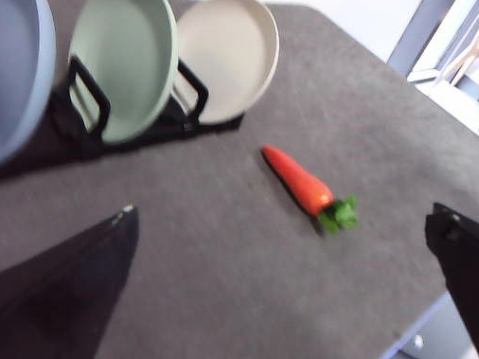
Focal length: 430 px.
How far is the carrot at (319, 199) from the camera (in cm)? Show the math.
Physical size: about 14.0 cm
Edge pixels: (273, 170), (356, 223)
Size in pixels = sqrt((356 - 273)^2 + (223 - 170)^2) = 98 px
Distance from the camera = focal length * physical size / size in pixels = 430 * 14.0 / 98 = 61.4 cm
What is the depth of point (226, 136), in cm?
64.4
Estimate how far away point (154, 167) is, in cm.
54.8
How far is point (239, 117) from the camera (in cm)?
65.1
